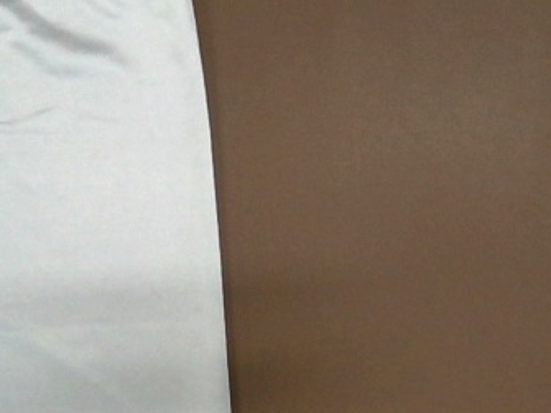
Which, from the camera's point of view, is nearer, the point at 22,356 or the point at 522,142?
the point at 522,142

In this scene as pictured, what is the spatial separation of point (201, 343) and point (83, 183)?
192mm

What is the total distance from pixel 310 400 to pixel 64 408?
0.818ft

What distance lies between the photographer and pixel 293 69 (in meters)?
0.621

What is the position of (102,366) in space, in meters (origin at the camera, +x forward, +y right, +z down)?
(0.648, -0.173, 0.161)

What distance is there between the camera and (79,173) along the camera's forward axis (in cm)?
64.3

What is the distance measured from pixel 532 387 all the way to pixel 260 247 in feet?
1.012

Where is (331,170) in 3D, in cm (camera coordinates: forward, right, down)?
(62.0, 5.5, -3.4)

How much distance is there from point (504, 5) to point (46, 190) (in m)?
0.471

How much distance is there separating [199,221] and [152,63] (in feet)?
0.505

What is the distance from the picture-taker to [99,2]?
2.077ft

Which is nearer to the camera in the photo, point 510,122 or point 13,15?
point 510,122

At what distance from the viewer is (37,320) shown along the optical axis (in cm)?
65.3

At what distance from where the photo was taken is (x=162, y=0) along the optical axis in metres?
0.625

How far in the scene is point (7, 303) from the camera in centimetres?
65.5

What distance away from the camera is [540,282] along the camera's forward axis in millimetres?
603

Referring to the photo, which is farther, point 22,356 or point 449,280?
point 22,356

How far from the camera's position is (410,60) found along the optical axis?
0.609 metres

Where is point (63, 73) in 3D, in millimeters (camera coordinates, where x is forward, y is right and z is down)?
(640, -198, -123)

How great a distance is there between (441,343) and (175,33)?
0.392 meters

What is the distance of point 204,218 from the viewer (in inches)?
24.88
